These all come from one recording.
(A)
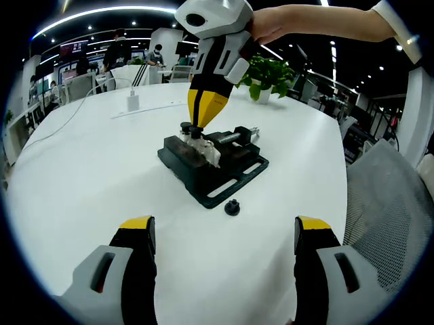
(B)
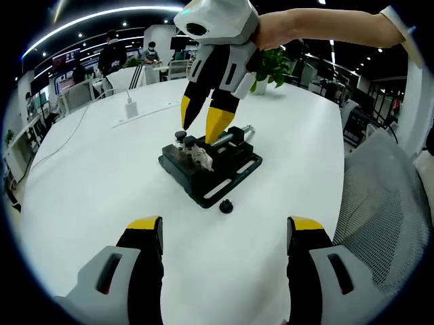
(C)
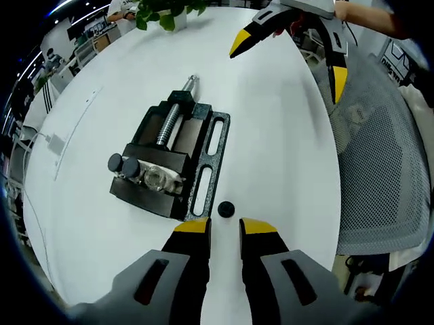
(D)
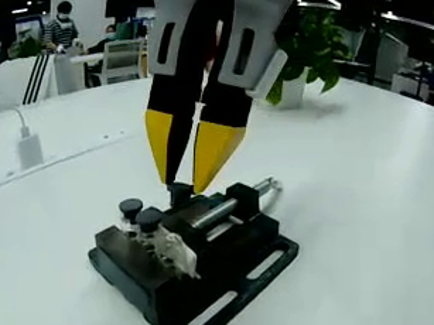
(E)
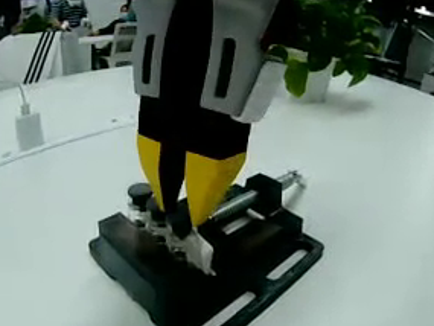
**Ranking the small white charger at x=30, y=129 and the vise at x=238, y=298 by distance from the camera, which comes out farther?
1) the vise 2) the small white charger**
2

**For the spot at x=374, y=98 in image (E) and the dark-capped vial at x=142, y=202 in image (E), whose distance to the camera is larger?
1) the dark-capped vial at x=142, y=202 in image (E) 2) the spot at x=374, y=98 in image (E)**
2

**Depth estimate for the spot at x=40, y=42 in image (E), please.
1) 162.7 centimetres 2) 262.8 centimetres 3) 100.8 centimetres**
3

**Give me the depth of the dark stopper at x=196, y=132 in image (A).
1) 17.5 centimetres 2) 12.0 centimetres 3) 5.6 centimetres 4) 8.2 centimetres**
1

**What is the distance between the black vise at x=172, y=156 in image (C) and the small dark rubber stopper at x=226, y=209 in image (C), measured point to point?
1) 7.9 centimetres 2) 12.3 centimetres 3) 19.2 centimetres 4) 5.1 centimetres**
1

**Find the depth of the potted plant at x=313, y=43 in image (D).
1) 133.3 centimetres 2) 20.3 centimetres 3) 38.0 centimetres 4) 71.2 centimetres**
4

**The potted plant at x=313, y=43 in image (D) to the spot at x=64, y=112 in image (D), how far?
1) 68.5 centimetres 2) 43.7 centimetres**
1

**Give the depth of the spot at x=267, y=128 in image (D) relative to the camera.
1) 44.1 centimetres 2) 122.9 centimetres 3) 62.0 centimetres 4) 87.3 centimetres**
3

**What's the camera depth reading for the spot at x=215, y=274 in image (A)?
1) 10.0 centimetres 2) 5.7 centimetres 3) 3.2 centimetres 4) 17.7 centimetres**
1

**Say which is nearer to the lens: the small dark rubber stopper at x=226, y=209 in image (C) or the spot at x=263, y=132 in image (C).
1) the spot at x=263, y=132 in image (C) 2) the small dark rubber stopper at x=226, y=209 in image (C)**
2

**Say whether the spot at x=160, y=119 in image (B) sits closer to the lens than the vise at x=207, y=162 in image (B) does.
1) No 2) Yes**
1

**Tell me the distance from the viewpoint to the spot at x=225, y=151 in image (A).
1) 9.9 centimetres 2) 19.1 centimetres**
2

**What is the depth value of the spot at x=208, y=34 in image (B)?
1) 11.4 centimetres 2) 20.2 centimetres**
1

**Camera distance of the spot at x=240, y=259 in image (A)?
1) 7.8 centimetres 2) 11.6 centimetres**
2

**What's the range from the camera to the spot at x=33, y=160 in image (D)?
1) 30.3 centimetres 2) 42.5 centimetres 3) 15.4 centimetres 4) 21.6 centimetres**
2

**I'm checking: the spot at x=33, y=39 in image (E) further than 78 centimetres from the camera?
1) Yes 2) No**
1

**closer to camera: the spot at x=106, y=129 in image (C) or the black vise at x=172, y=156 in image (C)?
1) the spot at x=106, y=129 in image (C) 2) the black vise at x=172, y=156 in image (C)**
2

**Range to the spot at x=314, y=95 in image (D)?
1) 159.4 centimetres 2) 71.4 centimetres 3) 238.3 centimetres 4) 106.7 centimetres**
4

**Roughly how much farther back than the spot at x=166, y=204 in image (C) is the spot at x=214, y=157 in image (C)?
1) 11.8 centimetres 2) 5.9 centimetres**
2

